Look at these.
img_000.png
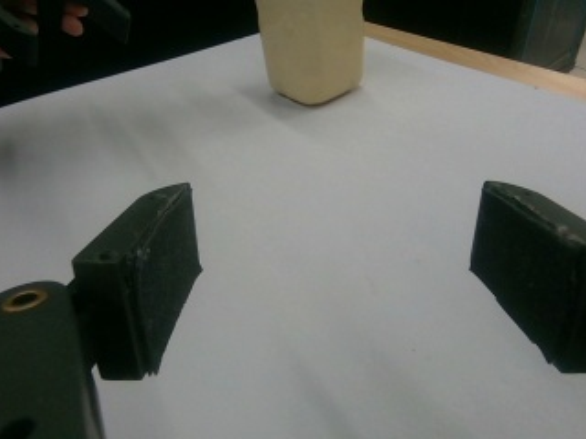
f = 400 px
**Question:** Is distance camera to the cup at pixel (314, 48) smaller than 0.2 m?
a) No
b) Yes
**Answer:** a) No

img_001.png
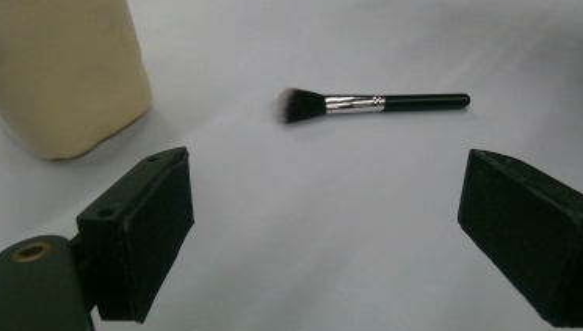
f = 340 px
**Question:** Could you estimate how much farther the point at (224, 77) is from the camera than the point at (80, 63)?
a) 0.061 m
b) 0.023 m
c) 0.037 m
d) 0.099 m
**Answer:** d) 0.099 m

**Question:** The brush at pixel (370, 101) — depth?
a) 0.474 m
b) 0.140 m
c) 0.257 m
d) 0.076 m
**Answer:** c) 0.257 m

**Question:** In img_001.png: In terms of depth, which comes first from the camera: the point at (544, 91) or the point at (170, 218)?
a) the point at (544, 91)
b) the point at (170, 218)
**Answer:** b) the point at (170, 218)

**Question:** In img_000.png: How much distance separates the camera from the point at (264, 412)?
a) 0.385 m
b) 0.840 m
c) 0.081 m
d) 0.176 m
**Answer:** d) 0.176 m

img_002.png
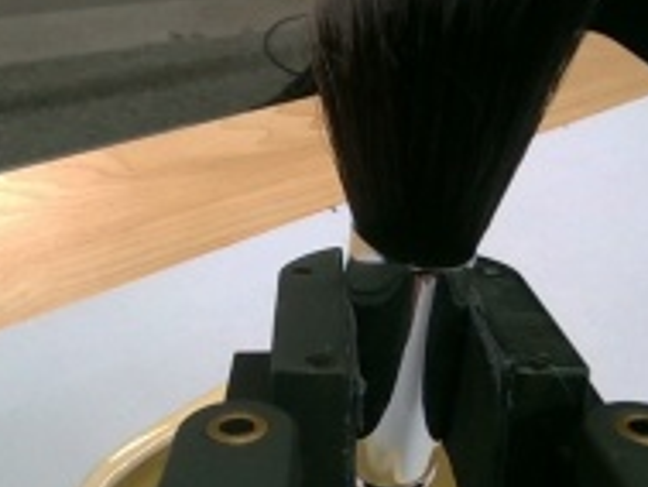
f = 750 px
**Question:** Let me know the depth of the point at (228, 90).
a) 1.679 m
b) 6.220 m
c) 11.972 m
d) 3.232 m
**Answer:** a) 1.679 m

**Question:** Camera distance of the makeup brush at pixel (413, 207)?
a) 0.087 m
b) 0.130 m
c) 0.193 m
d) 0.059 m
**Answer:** a) 0.087 m

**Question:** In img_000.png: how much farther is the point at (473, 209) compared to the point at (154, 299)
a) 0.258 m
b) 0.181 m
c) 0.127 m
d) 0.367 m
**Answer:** b) 0.181 m

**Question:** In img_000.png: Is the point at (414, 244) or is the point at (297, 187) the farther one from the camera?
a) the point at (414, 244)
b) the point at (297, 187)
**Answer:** b) the point at (297, 187)

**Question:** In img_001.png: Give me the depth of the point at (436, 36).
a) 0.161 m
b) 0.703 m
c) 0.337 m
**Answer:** c) 0.337 m

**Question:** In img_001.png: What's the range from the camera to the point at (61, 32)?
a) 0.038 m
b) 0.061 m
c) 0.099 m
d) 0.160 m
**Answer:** d) 0.160 m

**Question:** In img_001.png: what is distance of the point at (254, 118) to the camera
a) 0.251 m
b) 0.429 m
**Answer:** a) 0.251 m

